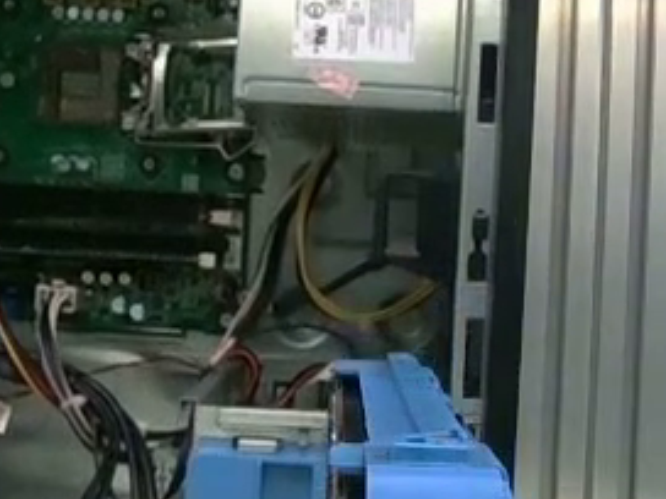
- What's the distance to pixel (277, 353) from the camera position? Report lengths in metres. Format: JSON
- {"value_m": 0.481}
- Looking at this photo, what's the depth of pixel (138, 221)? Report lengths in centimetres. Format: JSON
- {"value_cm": 46.9}
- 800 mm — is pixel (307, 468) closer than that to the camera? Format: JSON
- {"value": true}
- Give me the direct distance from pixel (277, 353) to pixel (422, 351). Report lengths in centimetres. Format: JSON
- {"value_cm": 7.1}
